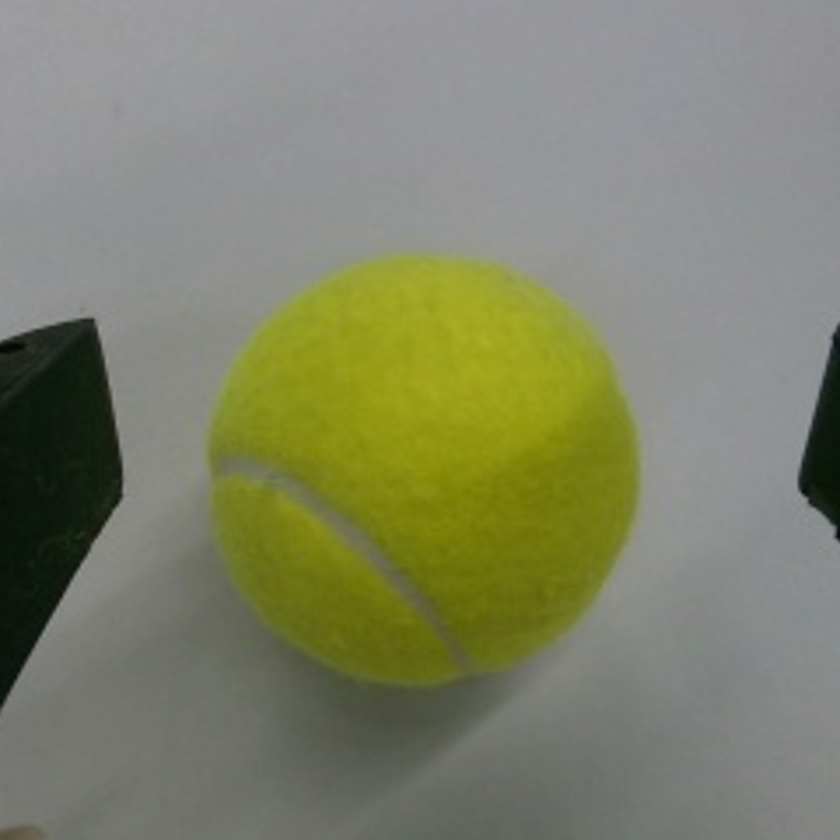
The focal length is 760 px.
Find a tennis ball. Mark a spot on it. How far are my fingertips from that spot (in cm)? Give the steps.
Where the fingertips would meet: pixel (446, 387), depth ≈ 10.8 cm
Tennis ball: pixel (425, 460), depth ≈ 9.0 cm
Ahead = object depth - fingertip depth = 9.0 - 10.8 = -1.8 cm
Right of the fingertips ≈ -0.3 cm
Down from the fingertips ≈ 0.9 cm
Total distance = √(ahead² + right² + down²) = √((-1.8)² + (-0.3)² + 0.9²) = 2.0 cm
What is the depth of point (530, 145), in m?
0.195
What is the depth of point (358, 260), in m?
0.174
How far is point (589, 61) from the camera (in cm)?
21.0
